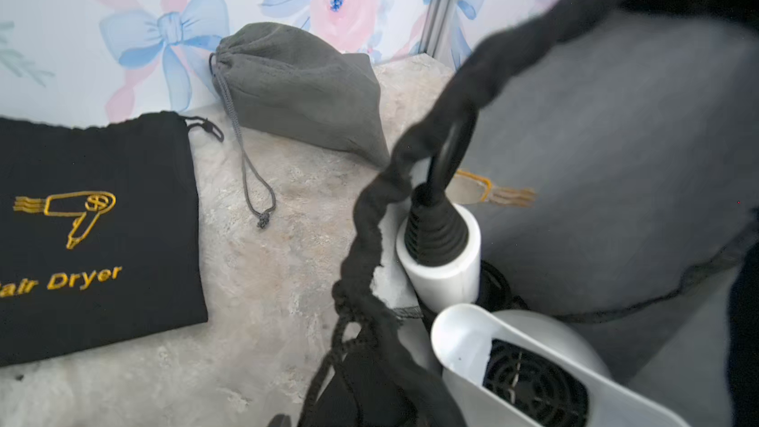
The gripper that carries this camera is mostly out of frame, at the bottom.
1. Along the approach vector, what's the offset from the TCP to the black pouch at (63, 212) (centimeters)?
19.2 centimeters
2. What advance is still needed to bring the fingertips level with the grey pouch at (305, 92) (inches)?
11.7 inches
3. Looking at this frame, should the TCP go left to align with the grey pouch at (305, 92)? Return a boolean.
true
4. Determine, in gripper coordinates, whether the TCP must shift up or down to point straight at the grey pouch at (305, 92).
up
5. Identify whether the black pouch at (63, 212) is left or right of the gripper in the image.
left
